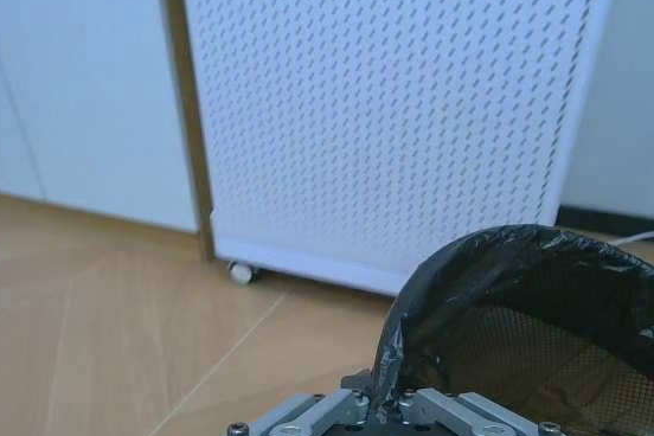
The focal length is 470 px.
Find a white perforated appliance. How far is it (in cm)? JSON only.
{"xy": [384, 122], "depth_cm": 63.4}
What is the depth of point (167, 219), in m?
0.908
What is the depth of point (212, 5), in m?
0.646
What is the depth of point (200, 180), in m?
0.847
